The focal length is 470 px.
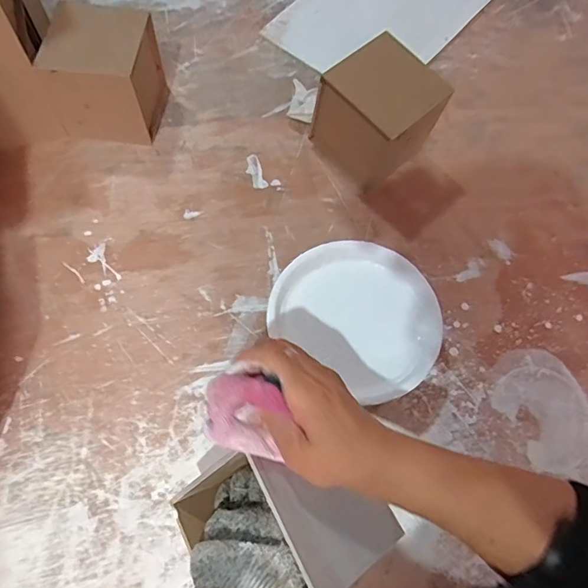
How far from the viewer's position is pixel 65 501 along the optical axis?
1.426 feet

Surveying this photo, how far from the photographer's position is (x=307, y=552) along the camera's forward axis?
11.79 inches

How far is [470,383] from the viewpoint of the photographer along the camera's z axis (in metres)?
0.503

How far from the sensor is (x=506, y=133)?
0.650m

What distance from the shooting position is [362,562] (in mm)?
320

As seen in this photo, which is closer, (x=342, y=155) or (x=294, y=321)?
(x=294, y=321)

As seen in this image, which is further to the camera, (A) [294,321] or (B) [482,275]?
(B) [482,275]

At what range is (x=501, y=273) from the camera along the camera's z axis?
565 millimetres

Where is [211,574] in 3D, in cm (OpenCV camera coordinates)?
(-5.7, 19.3, 32.2)

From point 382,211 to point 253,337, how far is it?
23.1cm

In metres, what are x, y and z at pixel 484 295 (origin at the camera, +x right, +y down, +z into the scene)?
(0.224, 0.002, 0.550)

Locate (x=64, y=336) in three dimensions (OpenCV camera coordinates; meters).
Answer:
(-0.246, 0.045, 0.502)

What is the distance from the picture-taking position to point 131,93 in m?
0.543

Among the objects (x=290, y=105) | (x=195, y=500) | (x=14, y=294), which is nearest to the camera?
(x=195, y=500)

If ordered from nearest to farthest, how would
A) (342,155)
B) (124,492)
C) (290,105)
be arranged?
1. (124,492)
2. (342,155)
3. (290,105)

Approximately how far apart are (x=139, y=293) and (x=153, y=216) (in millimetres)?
105

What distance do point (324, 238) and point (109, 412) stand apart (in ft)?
1.015

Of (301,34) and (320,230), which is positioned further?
(301,34)

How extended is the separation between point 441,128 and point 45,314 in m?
0.559

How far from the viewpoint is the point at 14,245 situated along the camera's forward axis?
0.541m

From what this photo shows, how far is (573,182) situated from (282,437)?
55.2 centimetres

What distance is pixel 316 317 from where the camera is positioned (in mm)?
489

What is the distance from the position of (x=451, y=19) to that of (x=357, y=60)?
336 mm
